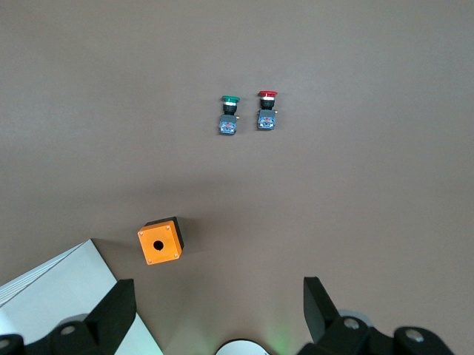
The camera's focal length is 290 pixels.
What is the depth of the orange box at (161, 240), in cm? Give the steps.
Physical span ≈ 8.6 cm
Edge pixels: (141, 246), (181, 235)
Span in the image = sqrt((181 - 141)^2 + (246 - 235)^2) = 41 px
Distance = focal length * physical span / span in the image = 290 * 8.6 / 41 = 60.8 cm
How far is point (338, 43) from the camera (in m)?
0.595
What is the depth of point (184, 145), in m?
0.636
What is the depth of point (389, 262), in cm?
68.4
